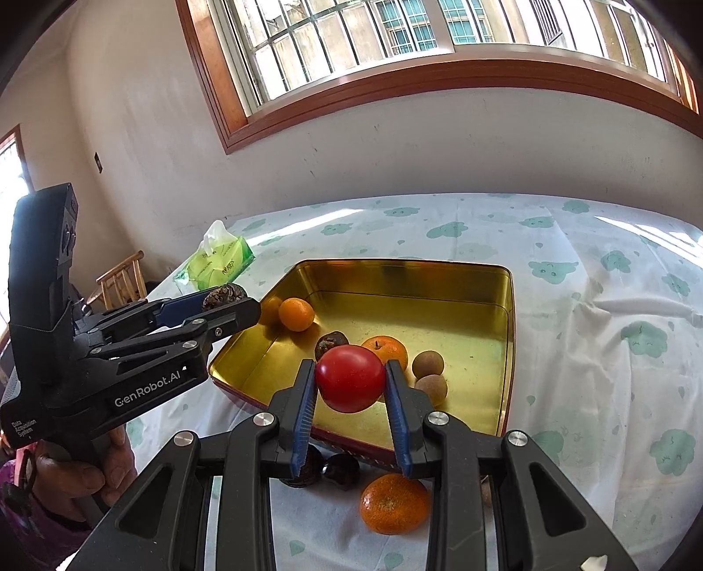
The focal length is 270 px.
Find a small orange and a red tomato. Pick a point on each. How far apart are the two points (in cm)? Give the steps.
Small orange: pixel (296, 314), depth ≈ 28.0 cm
Red tomato: pixel (350, 375), depth ≈ 10.4 cm
Difference across the image ≈ 5.8 cm
Depth difference = 28.0 - 10.4 = 17.6 cm
Straight-line distance = √(difference across the image² + depth difference²) = √(5.8² + 17.6²) = 18.5 cm
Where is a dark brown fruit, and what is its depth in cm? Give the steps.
Position in the image: (335, 337)
Opposite edges: (314, 351), (344, 335)
Span in pixels = √((344 - 314)² + (351 - 335)²) = 34 px
Physical span ≈ 3.1 cm
Distance from the camera = focal length · physical span / span in pixels = 270 · 3.1 / 34 = 24.6 cm
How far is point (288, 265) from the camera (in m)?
0.43
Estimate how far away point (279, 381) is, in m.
0.25
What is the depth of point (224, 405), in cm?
23.9
